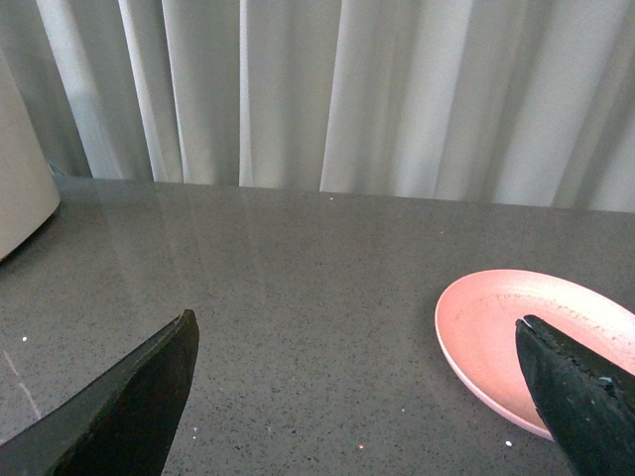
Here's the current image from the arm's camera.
Estimate the real-world distance between pixel (x=158, y=406) and pixel (x=165, y=291). Give it in m.
0.442 metres
Estimate the distance from the camera to pixel (x=189, y=52). Give it in m.
0.621 metres
What's the distance to pixel (x=238, y=360) from the camera position? Give it in m.
0.395 metres
